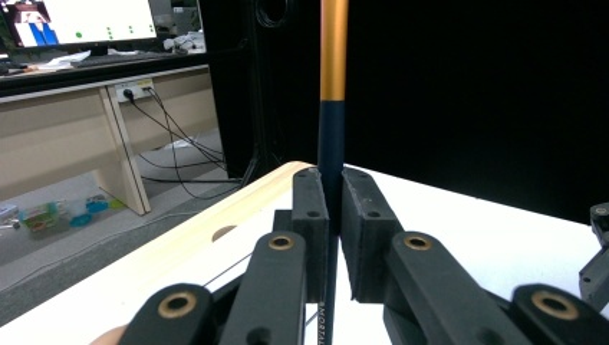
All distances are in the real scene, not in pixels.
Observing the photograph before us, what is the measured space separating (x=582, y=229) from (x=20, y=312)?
5.287 ft

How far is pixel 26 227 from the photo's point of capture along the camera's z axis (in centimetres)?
155.9

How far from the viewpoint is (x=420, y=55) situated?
0.88 metres

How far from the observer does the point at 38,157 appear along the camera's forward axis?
121.3 centimetres

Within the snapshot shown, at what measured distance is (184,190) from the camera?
72.47 inches

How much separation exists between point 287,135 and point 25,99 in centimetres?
98.8

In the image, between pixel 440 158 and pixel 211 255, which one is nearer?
pixel 211 255

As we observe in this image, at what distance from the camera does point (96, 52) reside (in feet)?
4.98

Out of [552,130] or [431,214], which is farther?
[552,130]

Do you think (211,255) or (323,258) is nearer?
(323,258)

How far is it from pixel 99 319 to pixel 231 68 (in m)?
1.17

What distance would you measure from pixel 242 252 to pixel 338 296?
5.09 inches

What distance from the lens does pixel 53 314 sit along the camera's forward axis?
33.0cm

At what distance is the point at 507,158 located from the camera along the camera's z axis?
2.746 feet

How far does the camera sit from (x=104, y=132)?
1.37 m

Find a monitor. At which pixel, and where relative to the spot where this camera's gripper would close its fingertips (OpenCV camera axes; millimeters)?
(78, 22), offset (-1057, -705, 1318)

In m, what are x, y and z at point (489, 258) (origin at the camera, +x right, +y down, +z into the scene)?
(0.209, 0.096, 0.351)

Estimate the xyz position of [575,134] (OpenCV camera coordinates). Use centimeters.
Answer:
(64.3, -9.1, 73.4)
